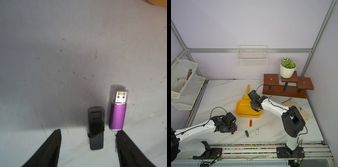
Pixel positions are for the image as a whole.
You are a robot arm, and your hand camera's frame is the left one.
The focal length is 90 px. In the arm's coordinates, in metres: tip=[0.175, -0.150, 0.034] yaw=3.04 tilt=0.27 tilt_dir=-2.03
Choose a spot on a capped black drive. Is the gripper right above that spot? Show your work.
Capped black drive: pixel (96, 127)
Where the gripper would land: (89, 126)
Gap right in the picture ≈ 0.008 m
Gap up in the picture ≈ -0.002 m
Picture right, in the arm's axes = (cos(yaw), sin(yaw)) = (cos(3.04), sin(3.04)) = (-0.995, 0.101)
Picture up, in the arm's axes = (-sin(yaw), cos(yaw)) = (-0.101, -0.995)
Move = gap right × picture right + gap up × picture up = 0.008 × (-0.995, 0.101) + (-0.002) × (-0.101, -0.995) = (-0.008, 0.003) m
Goal = tip + move = (0.175, -0.150) + (-0.008, 0.003) = (0.167, -0.147) m
Length of the move = √((-0.008)² + 0.003²) = 0.009 m
Lined up (within 0.02 m)? 0.009 < 0.02, so yes
